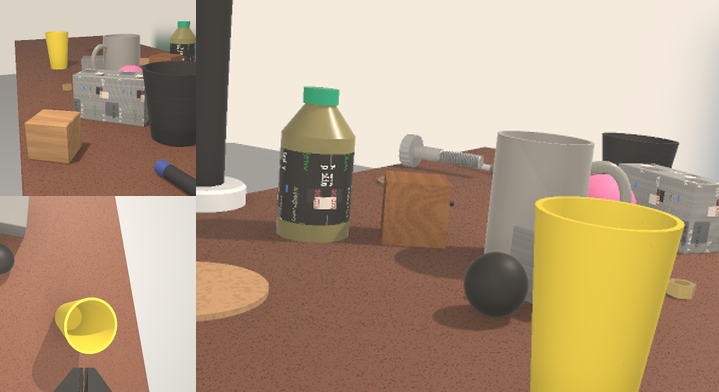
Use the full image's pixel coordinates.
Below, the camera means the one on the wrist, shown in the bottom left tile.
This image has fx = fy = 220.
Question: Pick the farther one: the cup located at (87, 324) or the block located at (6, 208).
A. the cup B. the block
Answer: A

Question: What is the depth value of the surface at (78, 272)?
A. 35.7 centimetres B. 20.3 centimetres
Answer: A

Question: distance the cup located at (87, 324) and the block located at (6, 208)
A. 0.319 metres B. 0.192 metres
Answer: B

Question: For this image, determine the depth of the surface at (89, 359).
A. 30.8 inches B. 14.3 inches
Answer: B

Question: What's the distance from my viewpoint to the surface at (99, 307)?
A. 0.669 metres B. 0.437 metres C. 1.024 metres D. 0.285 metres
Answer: D

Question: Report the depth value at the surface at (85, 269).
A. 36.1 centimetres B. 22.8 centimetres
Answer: A

